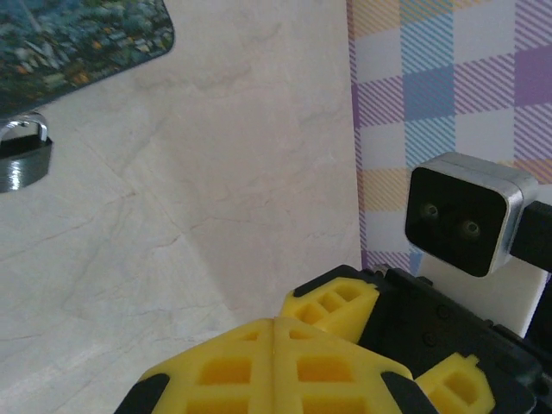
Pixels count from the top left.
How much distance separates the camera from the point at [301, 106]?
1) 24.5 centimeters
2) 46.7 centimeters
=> 2) 46.7 centimeters
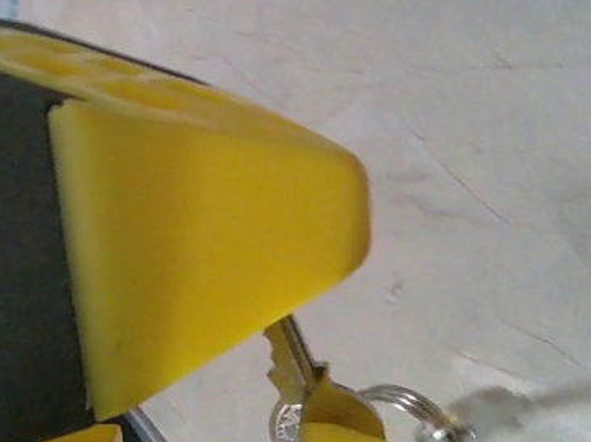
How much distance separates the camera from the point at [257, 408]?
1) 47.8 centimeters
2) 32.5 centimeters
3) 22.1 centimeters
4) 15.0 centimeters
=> 2) 32.5 centimeters
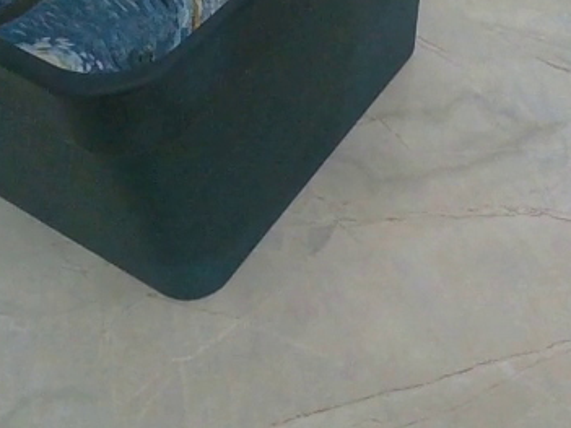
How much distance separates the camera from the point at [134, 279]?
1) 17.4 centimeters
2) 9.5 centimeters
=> 1) 17.4 centimeters
